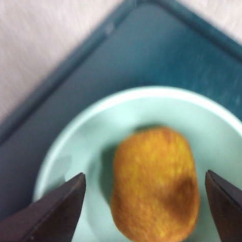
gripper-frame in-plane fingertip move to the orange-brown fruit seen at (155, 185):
Right by 4 mm, down by 7 mm.
